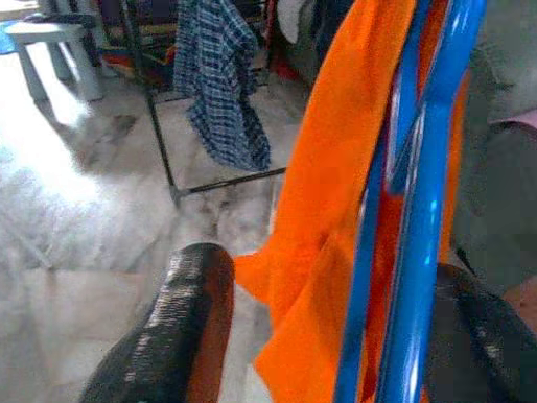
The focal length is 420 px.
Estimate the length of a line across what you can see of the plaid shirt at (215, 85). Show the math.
Actual size ≈ 14.9 cm
Edge pixels: (178, 90), (255, 81)
Size in pixels = √((255 - 178)² + (90 - 81)²) = 78 px
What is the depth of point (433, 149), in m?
0.082
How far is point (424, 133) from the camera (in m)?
0.084
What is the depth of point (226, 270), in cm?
9.0
